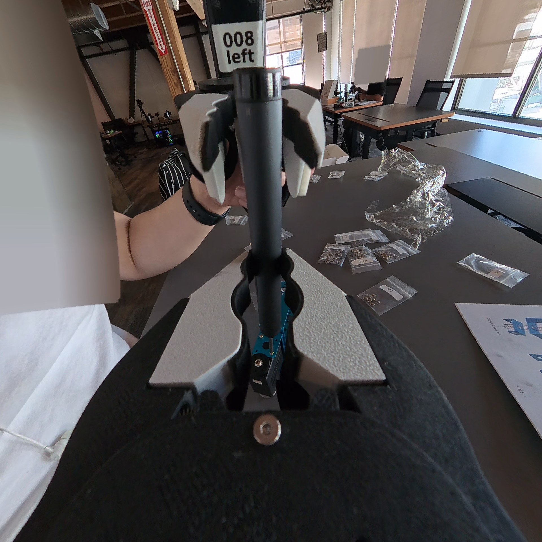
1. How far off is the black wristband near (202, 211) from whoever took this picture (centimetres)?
27 centimetres
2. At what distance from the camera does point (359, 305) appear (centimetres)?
9 centimetres
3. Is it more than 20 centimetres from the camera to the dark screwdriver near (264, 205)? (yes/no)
No
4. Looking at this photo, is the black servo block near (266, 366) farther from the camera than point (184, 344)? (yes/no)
Yes
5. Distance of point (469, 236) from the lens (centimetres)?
37 centimetres
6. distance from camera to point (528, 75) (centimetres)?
291 centimetres
